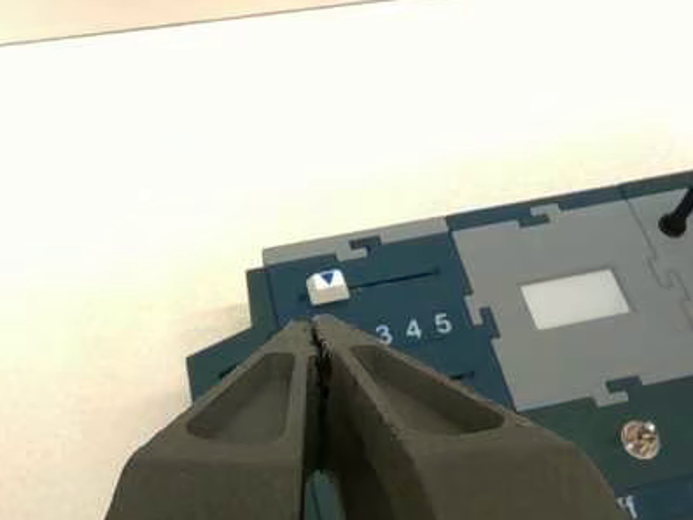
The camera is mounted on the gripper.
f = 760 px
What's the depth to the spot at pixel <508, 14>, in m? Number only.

0.607

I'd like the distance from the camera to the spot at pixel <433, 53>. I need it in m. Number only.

0.584

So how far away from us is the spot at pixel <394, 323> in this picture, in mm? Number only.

384

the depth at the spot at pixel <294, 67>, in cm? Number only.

57.1

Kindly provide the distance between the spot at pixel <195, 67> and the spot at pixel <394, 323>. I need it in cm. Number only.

29.1

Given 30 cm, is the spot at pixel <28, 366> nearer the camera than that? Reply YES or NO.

NO

